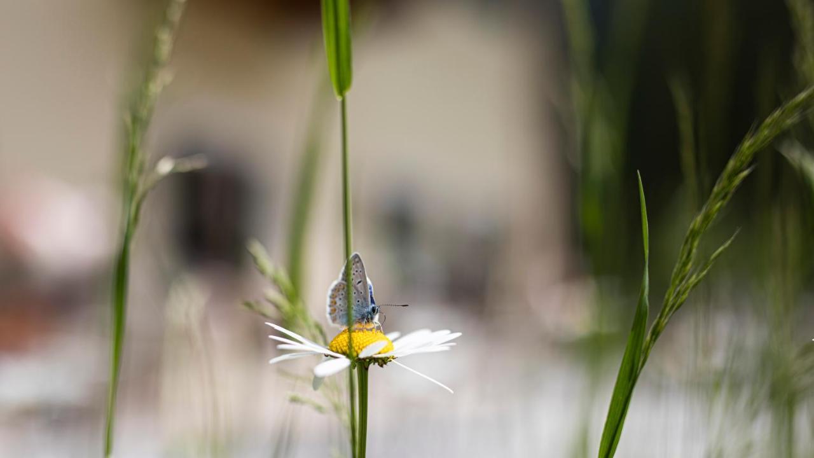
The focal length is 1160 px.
In this picture, how far from the camera is the white daisy flower?
approximately 10.2 in
Could you estimate how far the yellow flower center is from the camera?
approximately 10.4 in
Estimate the camera's range to the butterfly seen at (357,300).
approximately 11.2 in
What is the direct line distance between the yellow flower center seen at (359,341) and the butterfly seen at (357,300)?
approximately 0.8 in
